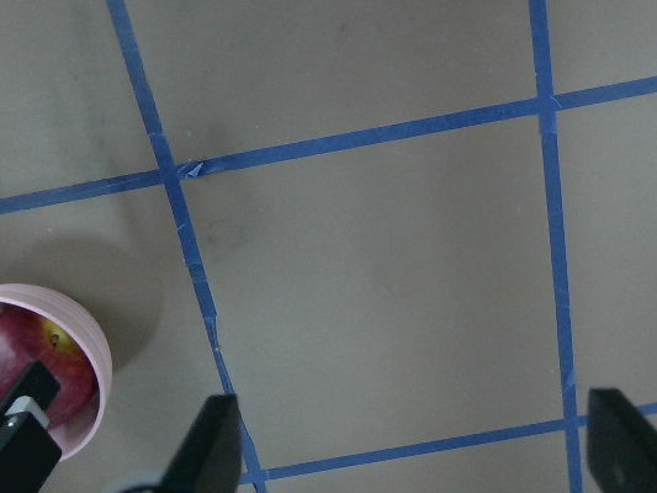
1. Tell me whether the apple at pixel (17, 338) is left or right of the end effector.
left
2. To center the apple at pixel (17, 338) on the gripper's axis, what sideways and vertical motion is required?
left 8.5 inches and down 1.6 inches
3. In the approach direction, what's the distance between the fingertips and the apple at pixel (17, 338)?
about 6.5 inches
